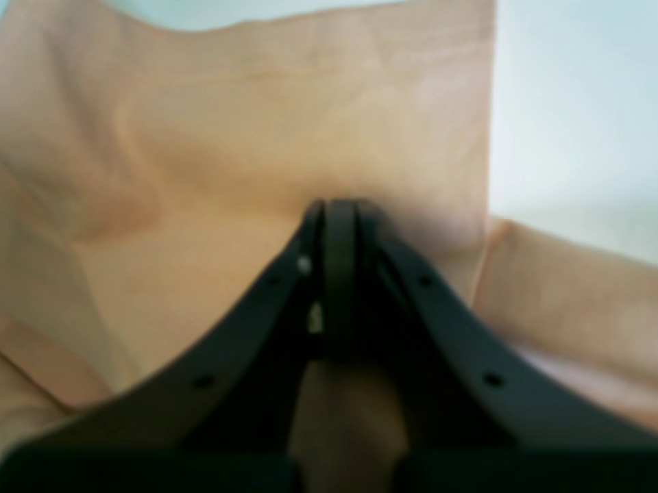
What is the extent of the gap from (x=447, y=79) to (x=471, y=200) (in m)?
0.04

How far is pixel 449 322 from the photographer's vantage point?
0.07m

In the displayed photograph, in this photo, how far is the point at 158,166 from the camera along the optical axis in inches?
5.66

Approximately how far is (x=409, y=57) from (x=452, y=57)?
0.01 m

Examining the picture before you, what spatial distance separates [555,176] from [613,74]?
0.03m

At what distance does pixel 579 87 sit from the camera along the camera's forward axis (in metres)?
0.11

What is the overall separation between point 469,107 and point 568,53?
1.28 inches

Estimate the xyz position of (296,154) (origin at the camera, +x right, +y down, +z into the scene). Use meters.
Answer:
(-0.011, -0.032, 0.132)

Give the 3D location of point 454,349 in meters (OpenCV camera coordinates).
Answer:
(0.022, 0.018, 0.064)

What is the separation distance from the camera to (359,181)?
12.7cm

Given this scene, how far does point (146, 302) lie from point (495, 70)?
15.1 centimetres

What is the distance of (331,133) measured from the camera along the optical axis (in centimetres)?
12.9

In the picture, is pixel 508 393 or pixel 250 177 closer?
pixel 508 393

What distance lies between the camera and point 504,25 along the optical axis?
0.388ft

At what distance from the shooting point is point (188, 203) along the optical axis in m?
0.14

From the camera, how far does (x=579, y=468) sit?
37 mm

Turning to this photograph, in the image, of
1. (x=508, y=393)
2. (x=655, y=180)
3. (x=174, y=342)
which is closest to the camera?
(x=508, y=393)

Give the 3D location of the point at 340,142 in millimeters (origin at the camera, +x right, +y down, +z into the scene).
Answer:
(4, -35, 128)

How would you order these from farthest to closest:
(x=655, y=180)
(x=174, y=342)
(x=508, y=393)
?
(x=174, y=342) > (x=655, y=180) > (x=508, y=393)

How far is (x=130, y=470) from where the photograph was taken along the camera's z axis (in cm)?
3.9

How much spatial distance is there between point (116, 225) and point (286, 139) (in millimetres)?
75

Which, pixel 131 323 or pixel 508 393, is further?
pixel 131 323
